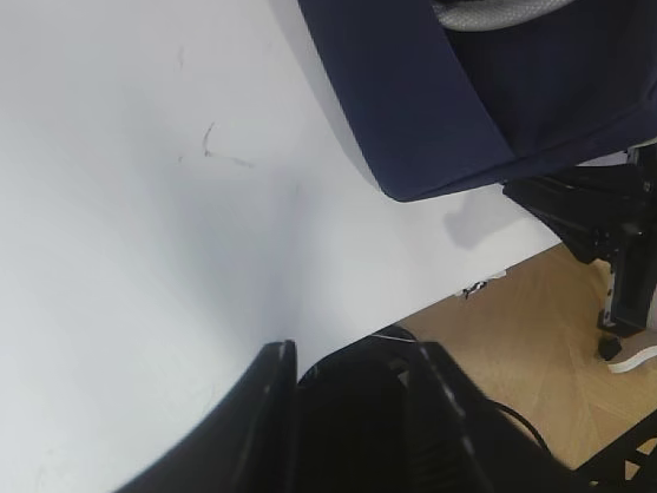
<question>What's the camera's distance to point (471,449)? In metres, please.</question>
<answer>Maybe 0.078 metres.</answer>
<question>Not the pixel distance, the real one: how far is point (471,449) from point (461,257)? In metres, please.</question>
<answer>Roughly 0.351 metres.</answer>
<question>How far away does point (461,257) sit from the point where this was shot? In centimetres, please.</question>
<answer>42.0 centimetres or so.</answer>
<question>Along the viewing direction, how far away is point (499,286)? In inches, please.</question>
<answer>I'd estimate 49.5 inches.</answer>
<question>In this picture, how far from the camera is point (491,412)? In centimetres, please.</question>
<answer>The camera is 8.9 centimetres from point (491,412).</answer>
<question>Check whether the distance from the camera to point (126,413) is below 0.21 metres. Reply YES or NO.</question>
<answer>NO</answer>
